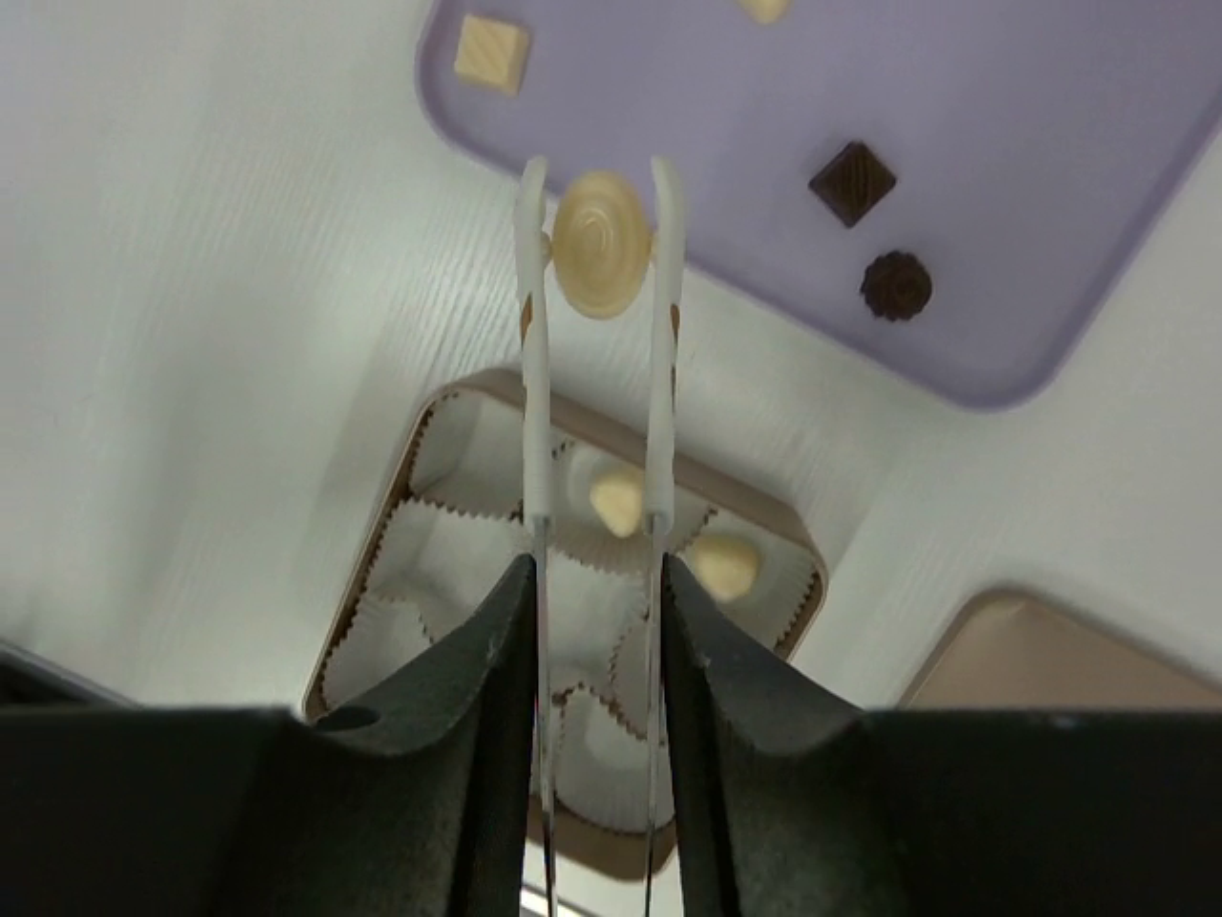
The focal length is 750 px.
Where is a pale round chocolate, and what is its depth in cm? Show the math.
Pixel: (600, 243)
Edge pixels: (579, 312), (621, 179)
Size in pixels = sqrt((621 - 579)^2 + (312 - 179)^2) = 139 px
Actual size ≈ 3.2 cm
Distance from the camera = focal length * actual size / size in pixels = 750 * 3.2 / 139 = 17.3 cm
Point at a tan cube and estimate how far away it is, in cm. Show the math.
Pixel: (493, 54)
Edge pixels: (456, 47), (525, 62)
Size in pixels = sqrt((525 - 456)^2 + (62 - 47)^2) = 71 px
Actual size ≈ 2.9 cm
Distance from the camera = focal length * actual size / size in pixels = 750 * 2.9 / 71 = 30.6 cm
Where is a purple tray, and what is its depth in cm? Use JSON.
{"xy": [1070, 172], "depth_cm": 31.2}
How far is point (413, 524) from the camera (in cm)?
35.7
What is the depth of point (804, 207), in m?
0.324
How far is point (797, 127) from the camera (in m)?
0.317
